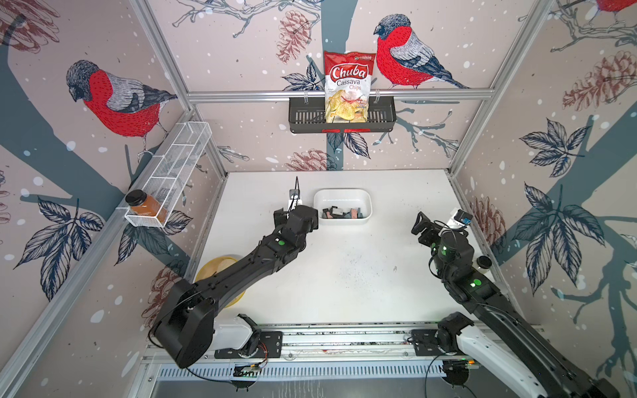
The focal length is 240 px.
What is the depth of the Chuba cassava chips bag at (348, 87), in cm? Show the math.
True size ≈ 16.8 cm
Opposite edges: (325, 87), (371, 87)
Size in pixels = 371 - 325 = 46 px
Distance from the camera = focal length × true size / size in pixels = 240 × 16.8 / 46 = 87.7 cm
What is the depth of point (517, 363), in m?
0.53
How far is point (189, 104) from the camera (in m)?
0.95
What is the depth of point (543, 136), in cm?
75.2
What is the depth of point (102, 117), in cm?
62.0
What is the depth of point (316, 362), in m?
0.72
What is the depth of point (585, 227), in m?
0.64
